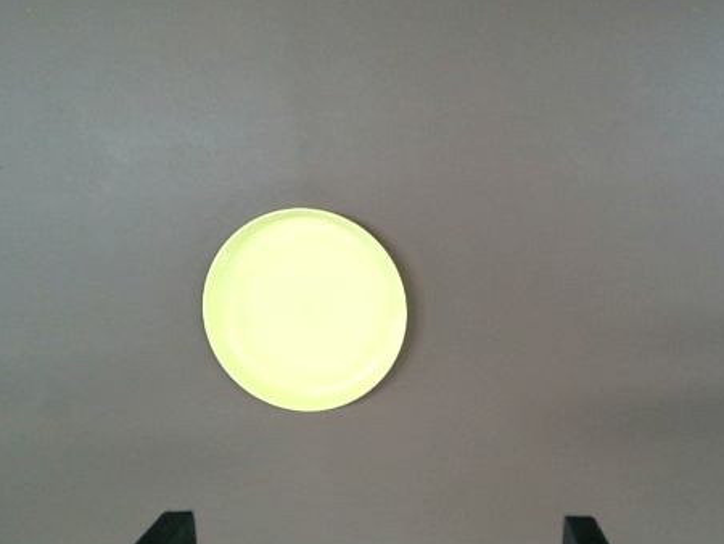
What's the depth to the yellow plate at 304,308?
around 0.57 metres

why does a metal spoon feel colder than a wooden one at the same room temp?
Metal conducts heat away from your hand faster than wood does.

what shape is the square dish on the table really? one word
Round

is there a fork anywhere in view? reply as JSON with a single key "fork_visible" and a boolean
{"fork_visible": false}

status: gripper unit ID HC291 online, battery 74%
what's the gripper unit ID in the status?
It's HC291

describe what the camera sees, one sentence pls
A round yellow-green plate sits on a plain grey-brown surface, with two dark gripper tips showing at the bottom edge.

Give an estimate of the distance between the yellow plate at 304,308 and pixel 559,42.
around 0.32 metres

